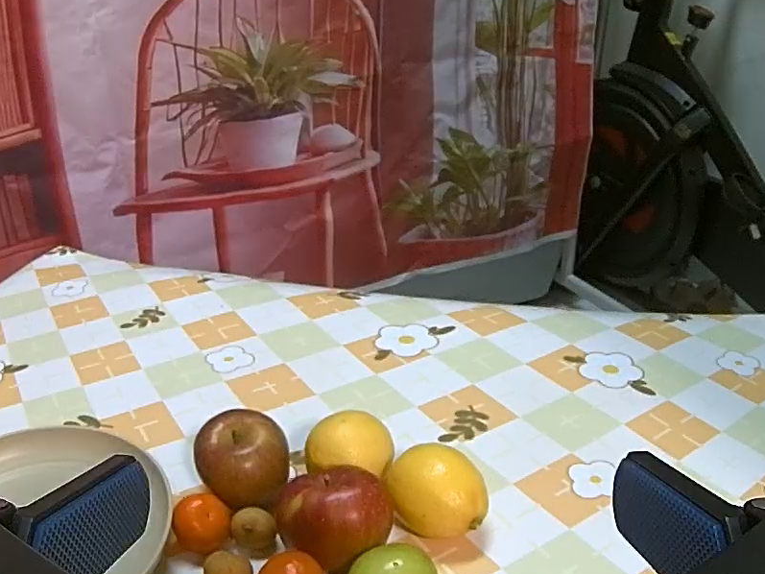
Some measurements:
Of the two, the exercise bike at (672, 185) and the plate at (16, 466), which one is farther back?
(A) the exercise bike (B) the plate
A
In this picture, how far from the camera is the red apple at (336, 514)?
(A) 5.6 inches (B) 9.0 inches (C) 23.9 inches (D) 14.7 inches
D
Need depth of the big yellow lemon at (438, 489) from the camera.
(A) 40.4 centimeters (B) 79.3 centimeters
A
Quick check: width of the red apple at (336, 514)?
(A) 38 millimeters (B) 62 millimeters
B
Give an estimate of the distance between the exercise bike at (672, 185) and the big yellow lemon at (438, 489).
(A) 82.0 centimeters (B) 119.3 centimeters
B
